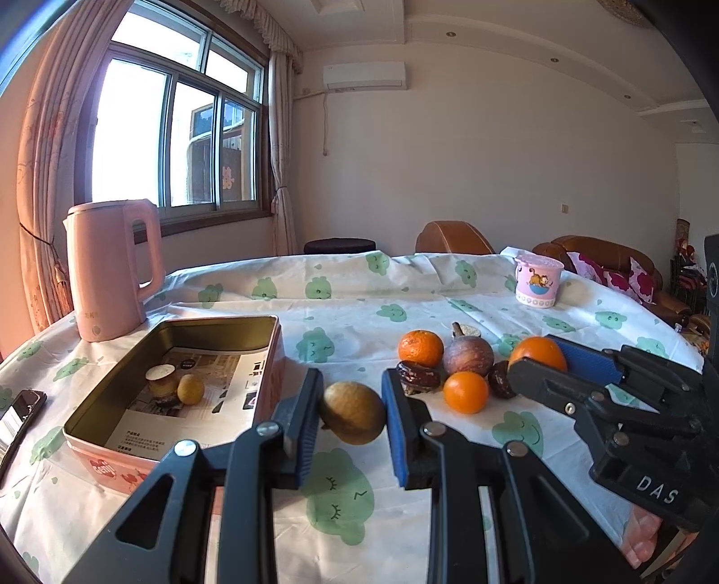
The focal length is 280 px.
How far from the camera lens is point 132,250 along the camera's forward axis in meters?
0.335

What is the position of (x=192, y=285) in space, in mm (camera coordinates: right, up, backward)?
(-283, 39, -428)

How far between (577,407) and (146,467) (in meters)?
0.208

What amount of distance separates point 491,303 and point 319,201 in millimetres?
2375

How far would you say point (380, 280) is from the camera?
0.479m

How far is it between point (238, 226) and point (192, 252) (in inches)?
21.19

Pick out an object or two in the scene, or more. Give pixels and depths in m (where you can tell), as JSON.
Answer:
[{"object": "small yellow fruit", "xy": [190, 388], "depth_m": 0.197}, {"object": "purple-brown round fruit", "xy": [468, 358], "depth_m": 0.222}, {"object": "open tin box", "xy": [135, 391], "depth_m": 0.198}, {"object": "pink kettle", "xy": [110, 269]}, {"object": "mandarin", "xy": [421, 348], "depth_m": 0.255}, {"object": "pink cartoon cup", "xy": [538, 279], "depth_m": 0.409}]

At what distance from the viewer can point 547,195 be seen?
2079mm

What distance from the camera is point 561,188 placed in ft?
6.603

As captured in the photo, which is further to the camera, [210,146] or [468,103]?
[468,103]

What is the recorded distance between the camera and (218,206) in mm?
1666

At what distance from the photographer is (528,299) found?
437mm

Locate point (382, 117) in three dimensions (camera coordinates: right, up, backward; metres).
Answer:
(0.287, 1.792, -2.134)

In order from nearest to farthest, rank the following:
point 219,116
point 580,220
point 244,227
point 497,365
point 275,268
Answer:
point 497,365 < point 275,268 < point 219,116 < point 244,227 < point 580,220

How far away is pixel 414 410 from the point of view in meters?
0.091

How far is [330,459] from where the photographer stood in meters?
0.165

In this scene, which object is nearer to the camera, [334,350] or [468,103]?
[334,350]

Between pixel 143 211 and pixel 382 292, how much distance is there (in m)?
0.424
